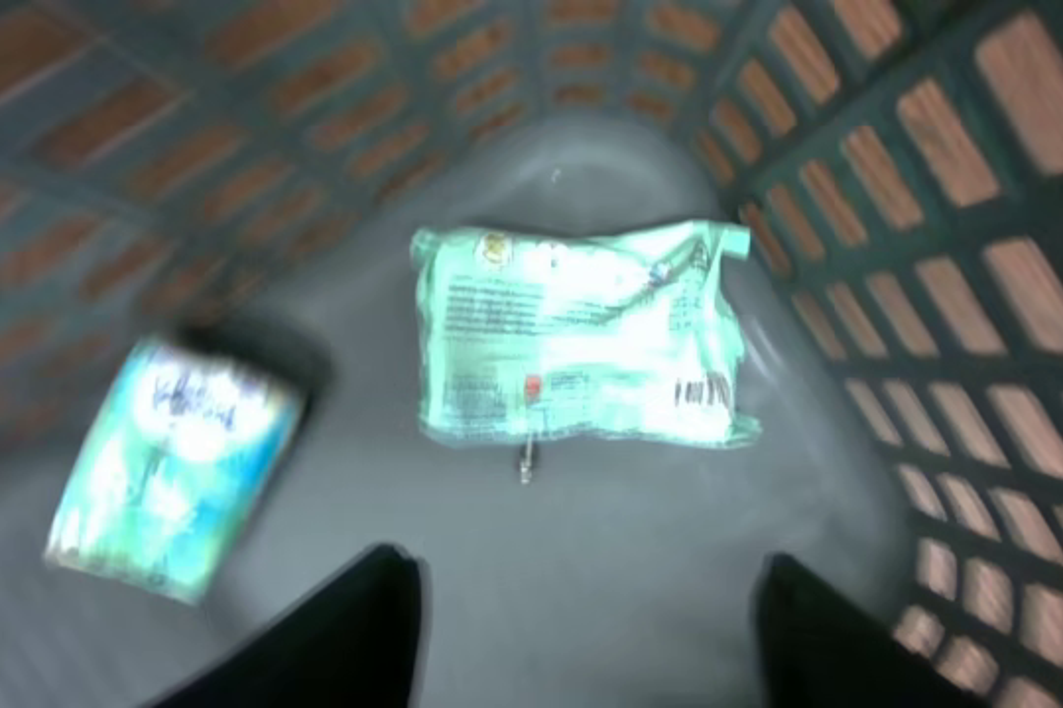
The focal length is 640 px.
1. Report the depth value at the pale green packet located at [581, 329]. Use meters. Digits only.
0.216
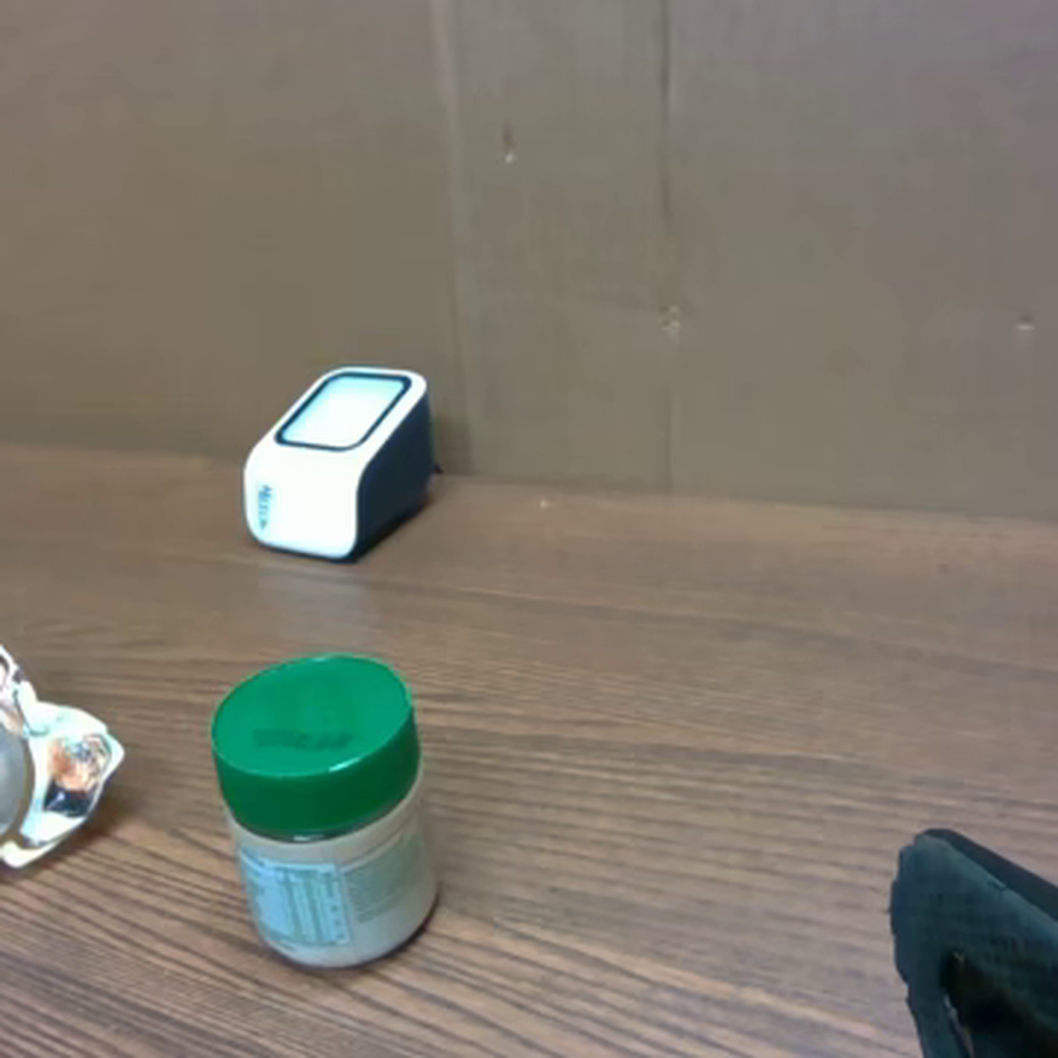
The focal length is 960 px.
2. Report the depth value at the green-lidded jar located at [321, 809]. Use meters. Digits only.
0.287
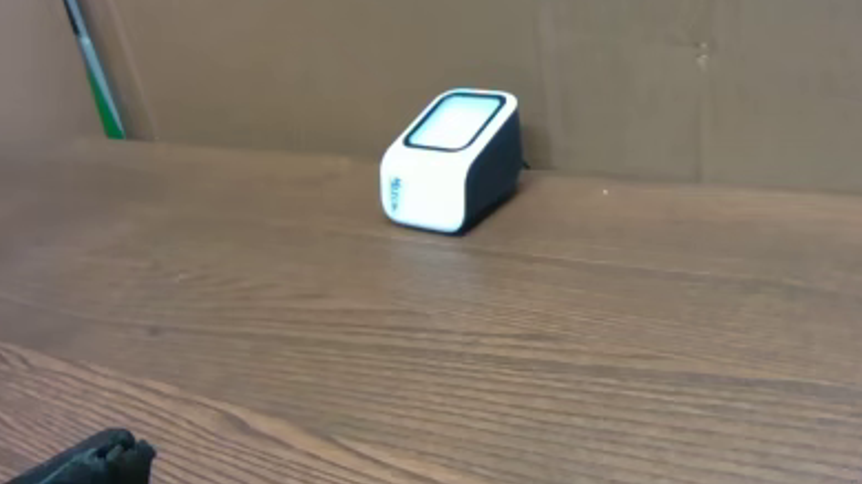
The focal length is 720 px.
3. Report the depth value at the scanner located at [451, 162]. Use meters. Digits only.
0.584
